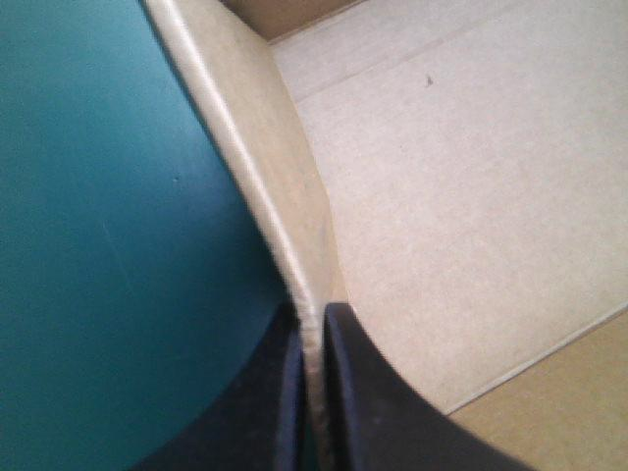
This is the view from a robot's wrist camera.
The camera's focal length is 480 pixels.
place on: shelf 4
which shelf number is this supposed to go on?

shelf 4

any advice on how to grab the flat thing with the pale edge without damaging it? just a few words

grip gently, don't bend it

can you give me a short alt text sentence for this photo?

a close-up of a pale edge running between a teal surface and a beige cardboard-like surface.

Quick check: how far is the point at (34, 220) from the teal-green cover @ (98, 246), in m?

0.032

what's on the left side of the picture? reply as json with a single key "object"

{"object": "smooth teal surface, possibly a cover"}

